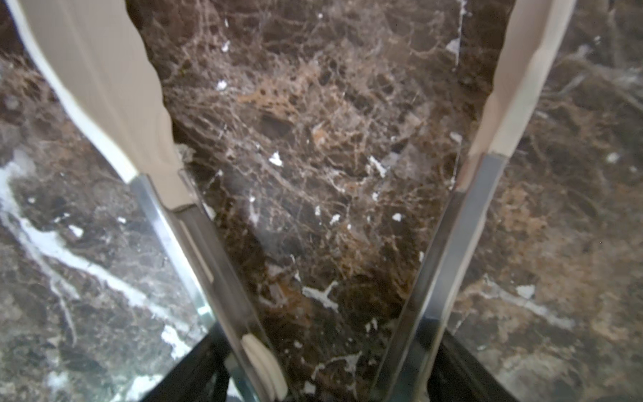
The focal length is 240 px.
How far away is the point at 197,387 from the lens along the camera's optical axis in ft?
0.241

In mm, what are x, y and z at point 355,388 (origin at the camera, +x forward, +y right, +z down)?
(100, 14, 71)

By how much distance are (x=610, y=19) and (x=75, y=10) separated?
19.0cm

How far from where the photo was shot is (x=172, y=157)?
0.299ft

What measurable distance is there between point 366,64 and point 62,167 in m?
0.125

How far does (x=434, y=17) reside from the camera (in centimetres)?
8.8

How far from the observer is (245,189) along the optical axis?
0.312ft

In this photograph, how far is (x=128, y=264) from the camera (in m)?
0.099

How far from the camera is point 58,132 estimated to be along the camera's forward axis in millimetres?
96

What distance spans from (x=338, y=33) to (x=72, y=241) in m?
0.130

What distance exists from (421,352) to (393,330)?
0.023 meters

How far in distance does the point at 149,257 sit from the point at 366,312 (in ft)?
0.293

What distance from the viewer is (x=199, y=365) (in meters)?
0.075

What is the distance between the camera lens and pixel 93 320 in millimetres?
102

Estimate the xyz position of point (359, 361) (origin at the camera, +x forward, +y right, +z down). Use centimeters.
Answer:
(9.9, 1.6, 6.1)

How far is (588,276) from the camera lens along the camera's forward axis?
0.093 meters

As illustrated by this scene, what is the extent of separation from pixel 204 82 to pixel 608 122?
0.155m

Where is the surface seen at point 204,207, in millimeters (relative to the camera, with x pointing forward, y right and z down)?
(96, -46, 2)
